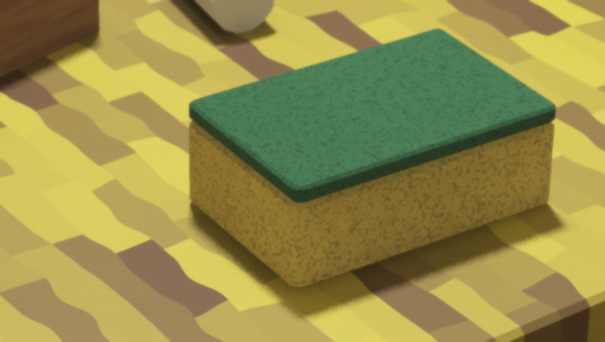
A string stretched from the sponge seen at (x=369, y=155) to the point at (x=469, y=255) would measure 4.9cm.
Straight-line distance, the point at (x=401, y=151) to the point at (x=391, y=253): 3.4cm.
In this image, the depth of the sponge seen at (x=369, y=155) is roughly 76.1cm.
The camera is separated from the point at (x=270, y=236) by 76.5cm.
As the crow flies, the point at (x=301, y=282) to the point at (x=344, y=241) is 1.8cm.
